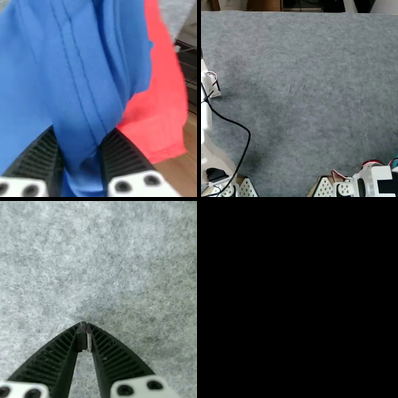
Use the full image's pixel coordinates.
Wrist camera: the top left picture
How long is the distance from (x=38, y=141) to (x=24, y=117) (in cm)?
8.3

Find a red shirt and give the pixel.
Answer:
[158,111]

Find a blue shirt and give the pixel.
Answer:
(60, 78)

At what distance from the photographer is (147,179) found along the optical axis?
0.080 meters

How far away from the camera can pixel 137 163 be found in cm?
8.9

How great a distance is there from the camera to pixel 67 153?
0.112 m

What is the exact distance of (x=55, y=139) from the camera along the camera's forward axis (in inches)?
4.27

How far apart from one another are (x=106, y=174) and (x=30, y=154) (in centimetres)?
3.8

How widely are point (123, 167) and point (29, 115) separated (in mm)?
116

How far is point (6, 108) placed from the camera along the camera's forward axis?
169 mm

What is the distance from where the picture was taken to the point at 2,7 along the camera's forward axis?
19.6 centimetres

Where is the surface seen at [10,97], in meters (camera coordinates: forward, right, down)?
(0.168, -0.080, -0.001)

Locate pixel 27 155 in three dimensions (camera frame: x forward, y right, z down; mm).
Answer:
(90, -34, 28)

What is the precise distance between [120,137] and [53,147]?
0.038m

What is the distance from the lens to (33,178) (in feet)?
0.263

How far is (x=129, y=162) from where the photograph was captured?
9.1 cm
